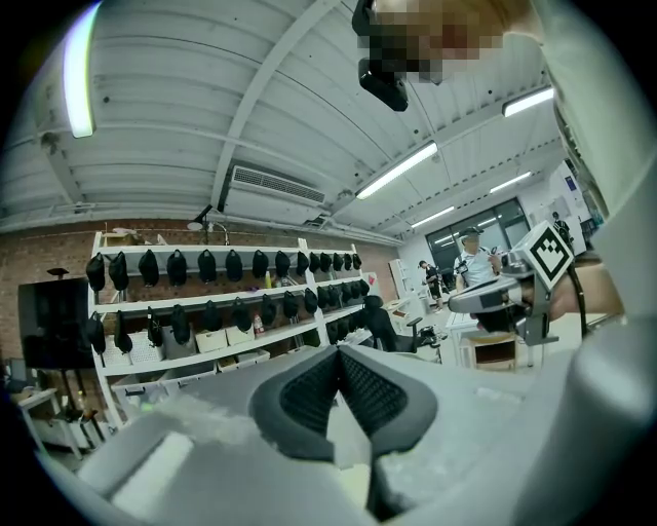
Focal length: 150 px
Query: How far away does the point at [232, 236] sit from the point where this was shot?
Result: The point at [232, 236] sits about 1.81 m away.
Query: How far off is the point at [401, 331] from whoever took this picture?
Result: About 3.04 m from the camera.
Query: If I'm looking through this camera, how far away is the point at [258, 267]?
Result: It's 1.28 m away.
